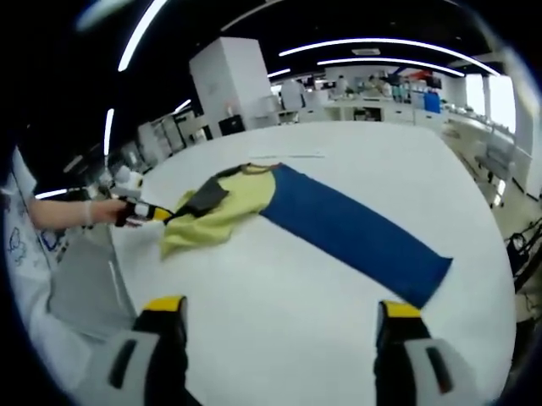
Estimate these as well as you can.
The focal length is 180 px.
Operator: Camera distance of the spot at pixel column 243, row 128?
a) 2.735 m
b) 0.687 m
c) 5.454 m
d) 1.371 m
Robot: a) 2.735 m
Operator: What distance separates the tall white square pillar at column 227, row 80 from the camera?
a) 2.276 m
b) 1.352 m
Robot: a) 2.276 m
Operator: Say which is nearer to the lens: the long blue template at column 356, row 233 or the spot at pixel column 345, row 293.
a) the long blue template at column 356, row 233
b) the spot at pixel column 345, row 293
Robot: b) the spot at pixel column 345, row 293
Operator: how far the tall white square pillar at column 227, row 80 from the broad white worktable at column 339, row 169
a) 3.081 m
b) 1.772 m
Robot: a) 3.081 m
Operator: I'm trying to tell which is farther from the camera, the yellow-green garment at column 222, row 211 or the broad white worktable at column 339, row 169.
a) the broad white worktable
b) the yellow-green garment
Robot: a) the broad white worktable
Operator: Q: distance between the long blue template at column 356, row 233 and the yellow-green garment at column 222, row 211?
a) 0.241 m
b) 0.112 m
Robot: a) 0.241 m
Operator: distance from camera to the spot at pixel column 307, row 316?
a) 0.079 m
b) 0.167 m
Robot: b) 0.167 m
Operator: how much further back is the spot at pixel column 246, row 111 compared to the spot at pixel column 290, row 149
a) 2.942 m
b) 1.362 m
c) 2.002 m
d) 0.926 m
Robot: c) 2.002 m
